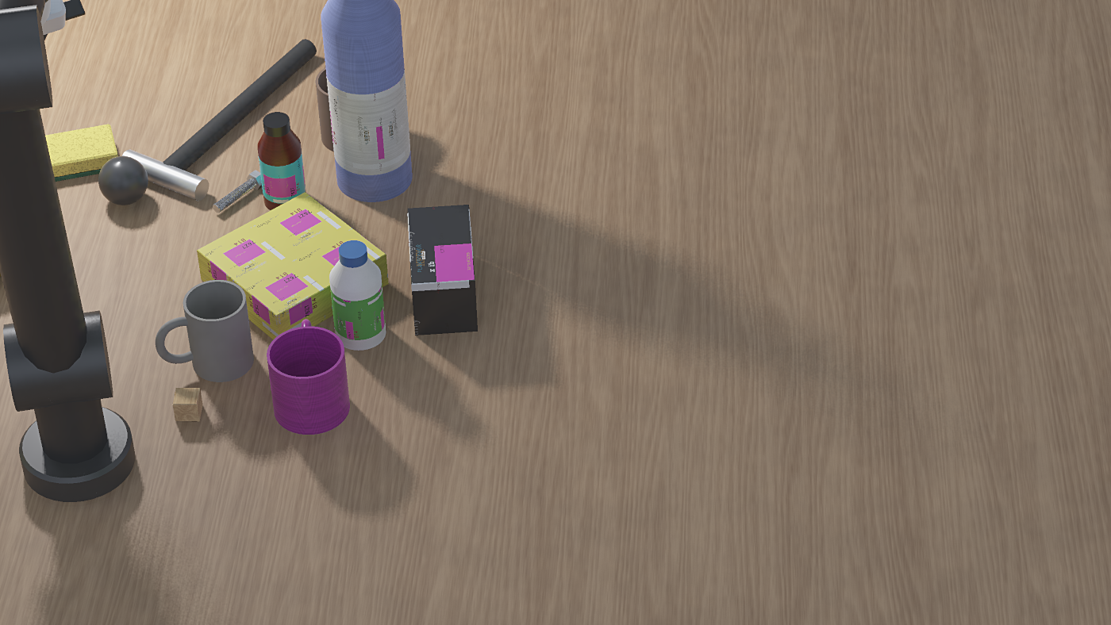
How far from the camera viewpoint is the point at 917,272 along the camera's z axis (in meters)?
2.823

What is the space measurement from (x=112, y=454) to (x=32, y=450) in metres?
0.083

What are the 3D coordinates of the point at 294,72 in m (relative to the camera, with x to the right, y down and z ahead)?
(-0.320, -0.293, 3.106)

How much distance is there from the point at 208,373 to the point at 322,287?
0.515 ft

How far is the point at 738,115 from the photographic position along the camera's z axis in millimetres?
3041

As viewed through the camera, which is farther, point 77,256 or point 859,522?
point 77,256

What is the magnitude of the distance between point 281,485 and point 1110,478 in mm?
844

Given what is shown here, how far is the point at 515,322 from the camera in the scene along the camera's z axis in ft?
9.100

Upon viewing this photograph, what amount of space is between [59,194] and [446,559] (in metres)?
0.746

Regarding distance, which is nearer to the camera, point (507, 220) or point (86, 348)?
point (86, 348)

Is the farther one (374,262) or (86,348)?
(374,262)

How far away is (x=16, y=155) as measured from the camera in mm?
2216

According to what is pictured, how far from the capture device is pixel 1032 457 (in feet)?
8.547

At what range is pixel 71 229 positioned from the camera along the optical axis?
9.534 feet

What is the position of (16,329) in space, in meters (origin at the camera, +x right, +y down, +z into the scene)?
(-0.521, 0.016, 2.454)

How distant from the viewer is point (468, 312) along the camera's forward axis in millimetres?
2744

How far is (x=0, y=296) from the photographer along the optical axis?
2.822m
